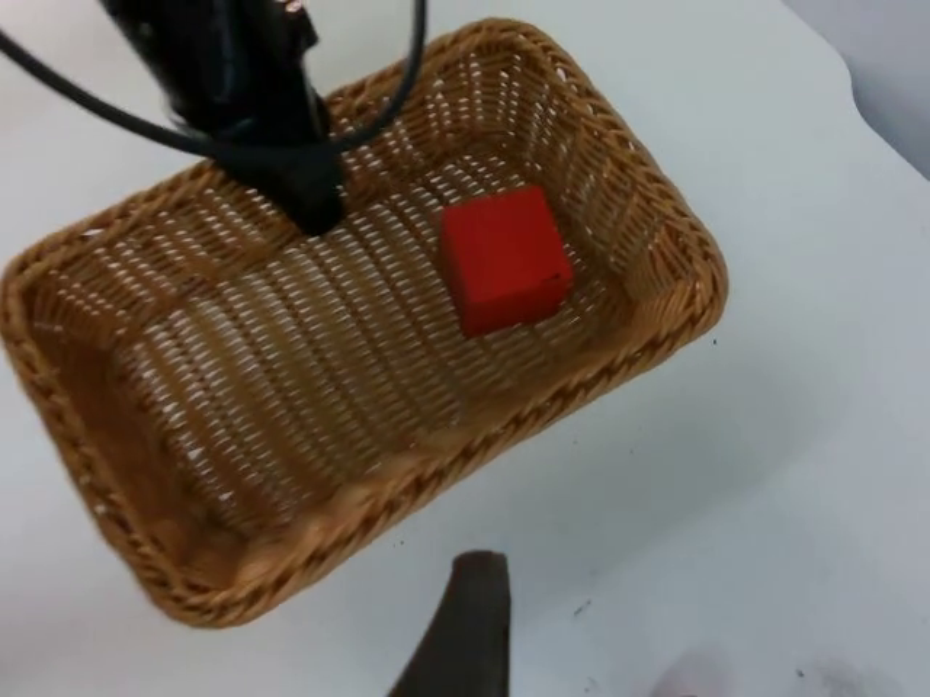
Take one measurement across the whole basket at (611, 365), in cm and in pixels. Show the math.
Physical span ≈ 31.8 cm
Opposite edges: (70, 477), (633, 133)
Span in the image = √((633 − 70)² + (477 − 133)²) = 660 px
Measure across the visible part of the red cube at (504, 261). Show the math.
Physical span ≈ 7.6 cm
Opposite edges: (484, 197), (524, 323)
Span in the image = √((524 − 484)² + (323 − 197)²) = 132 px
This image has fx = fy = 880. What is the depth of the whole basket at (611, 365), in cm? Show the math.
Depth = focal length × physical span / span in the image = 880 × 31.8 / 660 = 42.4 cm
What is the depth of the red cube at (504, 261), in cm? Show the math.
Depth = focal length × physical span / span in the image = 880 × 7.6 / 132 = 50.7 cm
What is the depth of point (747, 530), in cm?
48.7
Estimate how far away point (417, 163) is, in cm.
54.0
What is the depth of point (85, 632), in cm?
45.6
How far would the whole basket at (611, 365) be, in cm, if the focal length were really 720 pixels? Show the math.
Depth = focal length × physical span / span in the image = 720 × 31.8 / 660 = 34.7 cm
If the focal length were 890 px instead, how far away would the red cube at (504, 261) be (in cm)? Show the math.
Depth = focal length × physical span / span in the image = 890 × 7.6 / 132 = 51.2 cm
